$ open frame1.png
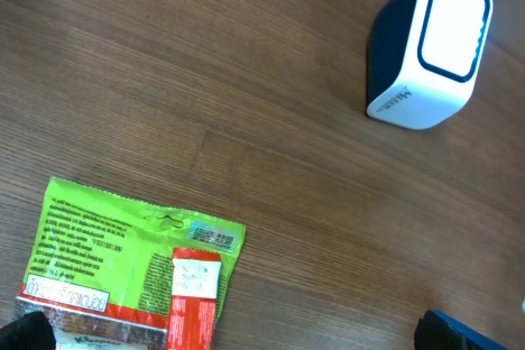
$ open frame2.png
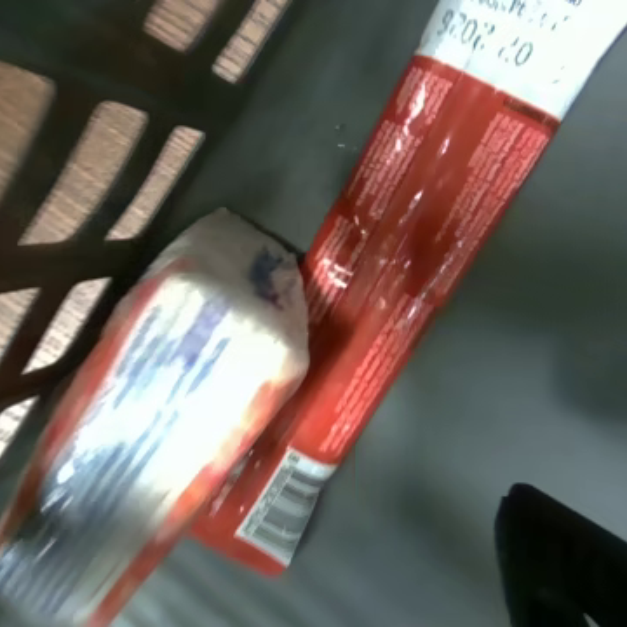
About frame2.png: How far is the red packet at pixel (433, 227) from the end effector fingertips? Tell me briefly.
Close to 2.6 in.
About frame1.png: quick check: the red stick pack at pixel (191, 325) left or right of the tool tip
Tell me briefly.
Should be left.
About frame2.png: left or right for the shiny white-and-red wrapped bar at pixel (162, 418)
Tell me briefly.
My answer: left.
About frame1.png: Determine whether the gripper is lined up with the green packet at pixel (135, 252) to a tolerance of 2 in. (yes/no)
No
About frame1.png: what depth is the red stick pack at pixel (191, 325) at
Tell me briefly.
Approximately 9.2 in.
